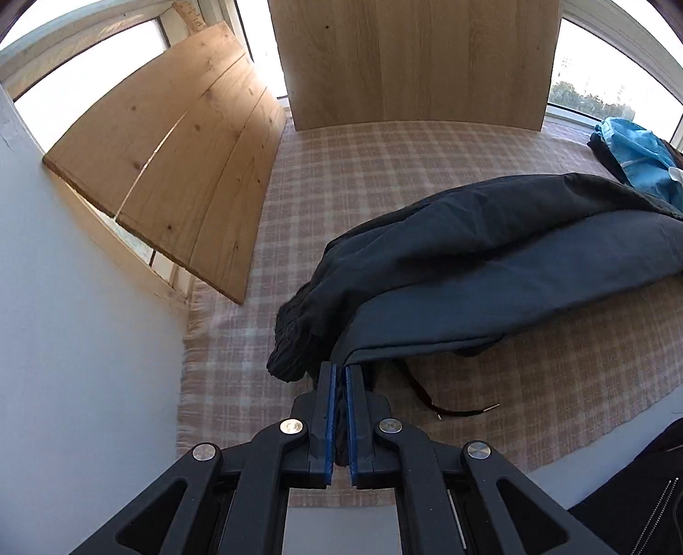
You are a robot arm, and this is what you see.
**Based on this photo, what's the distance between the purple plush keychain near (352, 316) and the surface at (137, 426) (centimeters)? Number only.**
not visible

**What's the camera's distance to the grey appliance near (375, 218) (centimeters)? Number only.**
not in this picture

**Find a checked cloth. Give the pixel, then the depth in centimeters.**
(392, 158), 39.9 cm

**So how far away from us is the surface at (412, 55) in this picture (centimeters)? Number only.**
35.9

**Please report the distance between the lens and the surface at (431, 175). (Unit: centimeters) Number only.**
37.4

